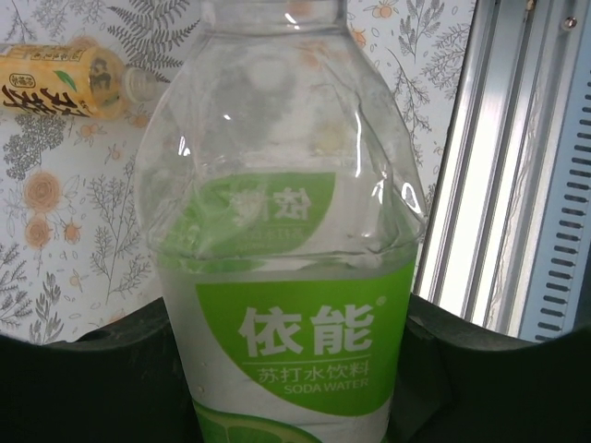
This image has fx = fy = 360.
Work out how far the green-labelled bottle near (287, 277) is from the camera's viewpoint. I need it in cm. 6.6 centimetres
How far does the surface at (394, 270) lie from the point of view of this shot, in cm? 6.9 centimetres
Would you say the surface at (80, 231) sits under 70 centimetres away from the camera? Yes
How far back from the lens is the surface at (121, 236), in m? 0.355 metres
